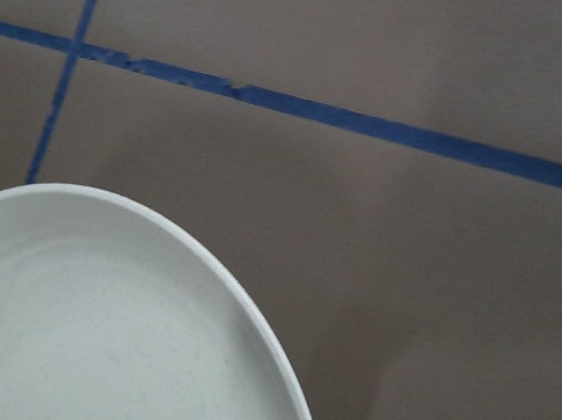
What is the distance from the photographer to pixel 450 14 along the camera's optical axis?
259mm

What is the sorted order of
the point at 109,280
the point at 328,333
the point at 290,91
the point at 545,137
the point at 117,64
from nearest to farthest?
1. the point at 109,280
2. the point at 545,137
3. the point at 328,333
4. the point at 290,91
5. the point at 117,64

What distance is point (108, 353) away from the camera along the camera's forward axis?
19.5cm

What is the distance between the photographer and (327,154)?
27.5 cm

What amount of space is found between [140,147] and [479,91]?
19.3 centimetres

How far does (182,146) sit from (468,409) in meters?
0.204

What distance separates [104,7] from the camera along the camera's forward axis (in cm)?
35.6

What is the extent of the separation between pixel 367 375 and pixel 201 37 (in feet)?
0.695

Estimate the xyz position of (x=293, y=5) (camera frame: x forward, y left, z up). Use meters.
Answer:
(0.296, -0.007, 0.111)

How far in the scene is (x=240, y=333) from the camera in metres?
0.178

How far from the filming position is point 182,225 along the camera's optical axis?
306mm

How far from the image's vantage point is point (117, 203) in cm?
18.5

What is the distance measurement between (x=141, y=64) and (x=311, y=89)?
0.386 feet

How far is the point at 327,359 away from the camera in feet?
0.848

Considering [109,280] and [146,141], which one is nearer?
[109,280]

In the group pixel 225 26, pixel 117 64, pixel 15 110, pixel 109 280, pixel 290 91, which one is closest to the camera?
pixel 109 280

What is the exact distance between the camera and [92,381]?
19.7 cm

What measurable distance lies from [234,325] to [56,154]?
0.771 feet

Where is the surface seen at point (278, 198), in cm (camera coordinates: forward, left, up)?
(28.3, 0.1, 0.6)

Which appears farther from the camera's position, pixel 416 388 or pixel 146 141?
pixel 146 141

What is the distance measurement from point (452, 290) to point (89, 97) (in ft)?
0.834

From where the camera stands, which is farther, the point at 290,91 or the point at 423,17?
the point at 290,91

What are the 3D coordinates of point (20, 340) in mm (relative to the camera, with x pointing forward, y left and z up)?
(210, 103, -52)
